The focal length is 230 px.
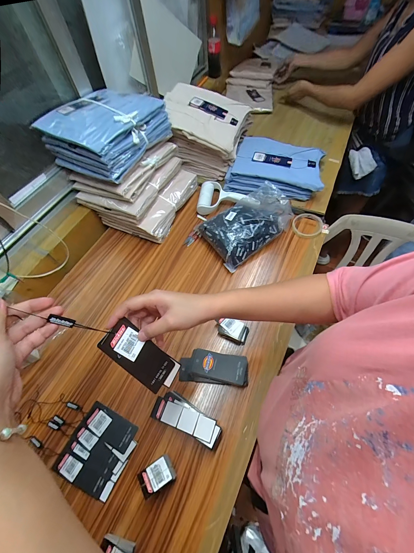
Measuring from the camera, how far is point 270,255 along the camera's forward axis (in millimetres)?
652

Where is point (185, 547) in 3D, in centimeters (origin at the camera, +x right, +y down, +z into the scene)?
(-3.3, 42.9, 37.3)

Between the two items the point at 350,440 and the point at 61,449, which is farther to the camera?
the point at 61,449

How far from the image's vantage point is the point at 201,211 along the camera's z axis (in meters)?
0.734

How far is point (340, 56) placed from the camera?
985 mm

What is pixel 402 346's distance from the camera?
197mm

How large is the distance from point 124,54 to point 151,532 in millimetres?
1163

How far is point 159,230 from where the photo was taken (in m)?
0.676

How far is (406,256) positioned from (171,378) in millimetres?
345

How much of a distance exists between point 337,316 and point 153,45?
3.744ft

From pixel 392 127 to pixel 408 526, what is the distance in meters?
1.205

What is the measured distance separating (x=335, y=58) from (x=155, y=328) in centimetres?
136.0

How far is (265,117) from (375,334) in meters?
1.135

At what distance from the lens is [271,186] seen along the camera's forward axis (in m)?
0.714

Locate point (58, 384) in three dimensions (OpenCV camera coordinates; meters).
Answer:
(-0.329, 0.240, 0.522)

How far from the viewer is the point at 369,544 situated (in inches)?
5.73

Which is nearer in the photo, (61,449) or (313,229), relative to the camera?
(61,449)

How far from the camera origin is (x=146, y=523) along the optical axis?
0.395 metres

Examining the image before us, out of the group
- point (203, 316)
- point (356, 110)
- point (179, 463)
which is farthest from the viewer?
point (356, 110)

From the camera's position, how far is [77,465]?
1.443 feet

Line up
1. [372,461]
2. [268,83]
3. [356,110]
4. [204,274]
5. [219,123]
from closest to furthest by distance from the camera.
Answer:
[372,461], [204,274], [219,123], [356,110], [268,83]

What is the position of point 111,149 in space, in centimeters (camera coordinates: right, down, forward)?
(-21.6, -28.7, 53.1)

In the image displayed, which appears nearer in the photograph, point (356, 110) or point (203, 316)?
point (203, 316)
